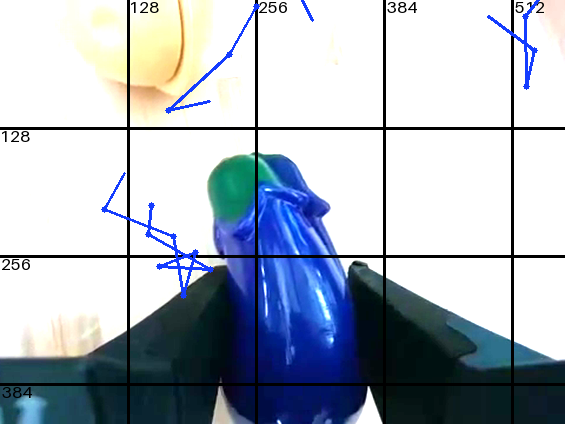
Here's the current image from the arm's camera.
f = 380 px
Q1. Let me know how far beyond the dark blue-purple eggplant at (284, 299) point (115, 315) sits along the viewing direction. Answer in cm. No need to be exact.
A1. 2 centimetres

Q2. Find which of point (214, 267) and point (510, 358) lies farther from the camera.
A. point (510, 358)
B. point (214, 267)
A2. B

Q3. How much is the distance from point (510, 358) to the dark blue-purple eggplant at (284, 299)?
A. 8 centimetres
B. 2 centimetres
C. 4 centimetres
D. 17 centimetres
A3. C

